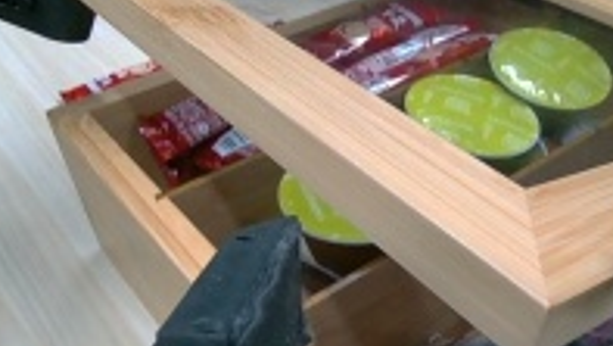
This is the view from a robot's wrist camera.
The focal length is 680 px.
What distance is pixel x=272, y=54 from the camera at? Tell me briefly. Answer: Looks like 178 mm.
Is pixel x=455, y=76 nearer to the point the photo was taken from than pixel x=409, y=154? Answer: Nope.
what's the real distance pixel x=368, y=129 to pixel x=409, y=154
Tell me briefly. Answer: My estimate is 14 mm.
How far is pixel x=511, y=88 from me, looking through this camera? Tell me briefly. Answer: I'd say 262 mm.
